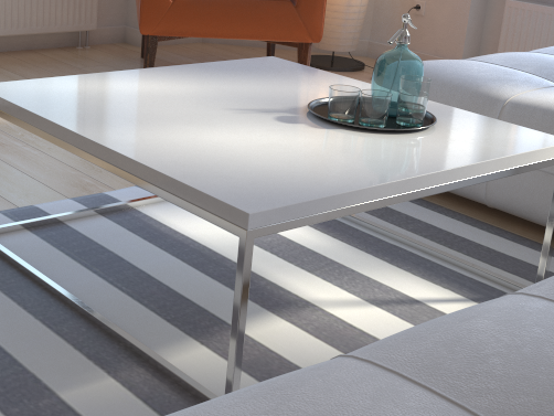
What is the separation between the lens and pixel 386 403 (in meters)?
1.24

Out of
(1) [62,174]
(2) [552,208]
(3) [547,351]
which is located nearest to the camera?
(3) [547,351]

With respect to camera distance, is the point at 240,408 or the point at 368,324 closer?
the point at 240,408

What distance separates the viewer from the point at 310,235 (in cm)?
293

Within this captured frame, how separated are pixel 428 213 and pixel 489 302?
163 centimetres

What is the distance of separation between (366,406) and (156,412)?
2.63 feet

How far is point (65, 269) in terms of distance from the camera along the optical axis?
2.51m

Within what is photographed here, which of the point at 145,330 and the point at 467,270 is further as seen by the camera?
the point at 467,270

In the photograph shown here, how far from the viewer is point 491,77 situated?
3.29m

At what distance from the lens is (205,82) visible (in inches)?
110

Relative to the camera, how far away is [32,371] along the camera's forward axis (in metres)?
2.02

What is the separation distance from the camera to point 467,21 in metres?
5.32

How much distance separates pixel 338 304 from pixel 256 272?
0.83 ft

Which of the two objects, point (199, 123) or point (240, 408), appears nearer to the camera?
point (240, 408)

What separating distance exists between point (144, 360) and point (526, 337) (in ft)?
3.06

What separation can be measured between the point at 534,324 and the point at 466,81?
186cm

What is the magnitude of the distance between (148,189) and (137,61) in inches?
128

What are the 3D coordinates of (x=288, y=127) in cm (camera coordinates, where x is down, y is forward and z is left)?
(-20, 239, -3)

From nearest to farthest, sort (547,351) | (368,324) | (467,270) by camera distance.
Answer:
1. (547,351)
2. (368,324)
3. (467,270)

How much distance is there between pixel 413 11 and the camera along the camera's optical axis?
218 inches

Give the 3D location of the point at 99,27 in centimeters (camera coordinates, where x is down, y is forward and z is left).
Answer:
(-103, 547, 100)

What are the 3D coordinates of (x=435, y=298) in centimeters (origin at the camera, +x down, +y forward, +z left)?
(23, 260, -40)

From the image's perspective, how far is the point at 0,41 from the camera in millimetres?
5042
